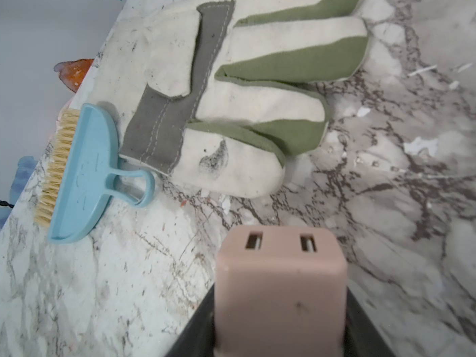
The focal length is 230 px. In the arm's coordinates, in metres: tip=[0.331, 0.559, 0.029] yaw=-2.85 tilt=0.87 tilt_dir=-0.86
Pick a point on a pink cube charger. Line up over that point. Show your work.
Pink cube charger: pixel (280, 267)
Where the gripper would land: (273, 296)
Error right in the image ≈ 0.018 m
Error up in the image ≈ 0.014 m
Image right, in the arm's axes = (cos(yaw), sin(yaw)) = (cos(-2.85), sin(-2.85)) = (-0.958, -0.287)
Image up, in the arm's axes = (-sin(yaw), cos(yaw)) = (0.287, -0.958)
Move = error right × image right + error up × image up = 0.018 × (-0.958, -0.287) + 0.014 × (0.287, -0.958) = (-0.013, -0.019) m
Target = tip + move = (0.331, 0.559) + (-0.013, -0.019) = (0.318, 0.540) m
Length of the move = √((-0.013)² + (-0.019)²) = 0.023 m
Lined up already (within 0.02 m)? 0.023 ≥ 0.02, so no
